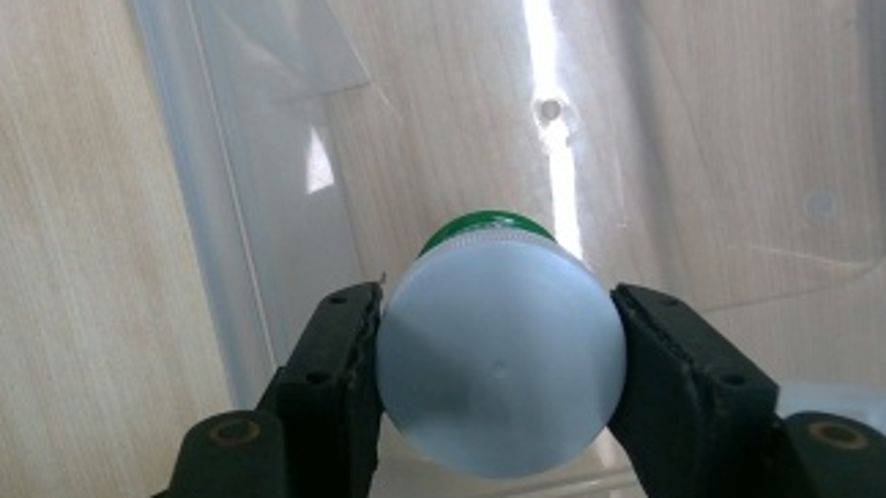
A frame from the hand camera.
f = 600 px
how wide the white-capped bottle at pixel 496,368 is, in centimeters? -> 3.8 centimeters
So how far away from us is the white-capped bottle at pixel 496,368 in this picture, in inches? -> 3.5 inches
